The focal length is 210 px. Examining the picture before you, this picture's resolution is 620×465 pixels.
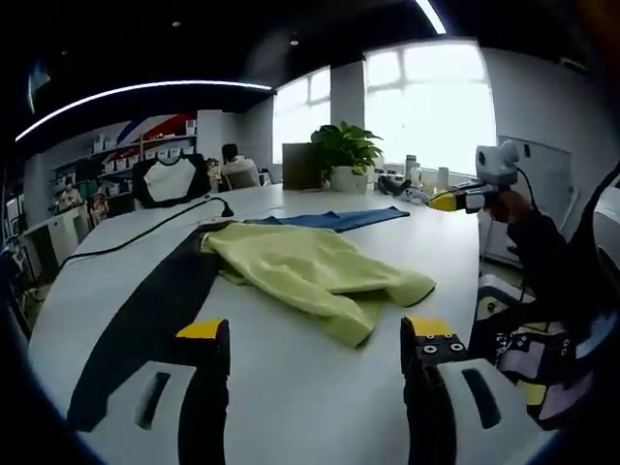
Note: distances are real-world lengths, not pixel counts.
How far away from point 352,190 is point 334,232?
0.668 meters

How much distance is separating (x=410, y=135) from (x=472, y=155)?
32.60 inches

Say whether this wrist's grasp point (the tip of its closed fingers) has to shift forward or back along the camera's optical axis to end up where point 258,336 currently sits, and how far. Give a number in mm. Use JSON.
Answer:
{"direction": "forward", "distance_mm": 36}

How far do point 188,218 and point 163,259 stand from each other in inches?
11.71

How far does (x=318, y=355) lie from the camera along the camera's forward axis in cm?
14.3

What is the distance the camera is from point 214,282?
0.786ft

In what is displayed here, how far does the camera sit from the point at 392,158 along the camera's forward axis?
7.992ft

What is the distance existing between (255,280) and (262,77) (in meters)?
4.418

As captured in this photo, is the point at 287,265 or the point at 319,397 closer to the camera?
the point at 319,397

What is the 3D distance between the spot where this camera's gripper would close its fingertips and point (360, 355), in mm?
66

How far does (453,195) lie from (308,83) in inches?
153.57

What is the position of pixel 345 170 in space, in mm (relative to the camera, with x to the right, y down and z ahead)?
(139, -300, 980)

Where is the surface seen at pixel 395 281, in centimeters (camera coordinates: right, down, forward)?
(8.6, 5.6, 20.7)

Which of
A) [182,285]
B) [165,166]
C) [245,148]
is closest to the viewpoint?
[182,285]

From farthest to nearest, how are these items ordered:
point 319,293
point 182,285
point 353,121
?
point 353,121 > point 182,285 > point 319,293

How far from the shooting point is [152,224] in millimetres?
490

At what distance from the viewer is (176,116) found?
3.541 m

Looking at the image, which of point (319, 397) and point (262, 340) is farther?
point (262, 340)

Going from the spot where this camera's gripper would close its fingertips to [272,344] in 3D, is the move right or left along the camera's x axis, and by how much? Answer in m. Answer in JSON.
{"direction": "left", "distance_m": 0.036}

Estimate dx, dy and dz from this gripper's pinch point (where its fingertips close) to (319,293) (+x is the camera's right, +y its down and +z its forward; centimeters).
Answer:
(0.4, 1.0, 6.7)

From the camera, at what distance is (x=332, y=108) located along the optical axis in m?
2.808

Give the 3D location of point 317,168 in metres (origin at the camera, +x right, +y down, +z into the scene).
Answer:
(-0.001, -0.337, 1.072)

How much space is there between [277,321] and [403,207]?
62.9 centimetres

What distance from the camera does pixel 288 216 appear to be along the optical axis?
0.546 m

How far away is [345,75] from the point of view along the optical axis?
244.9 centimetres

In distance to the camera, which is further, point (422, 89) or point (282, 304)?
point (422, 89)

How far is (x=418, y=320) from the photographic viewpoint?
9.6cm
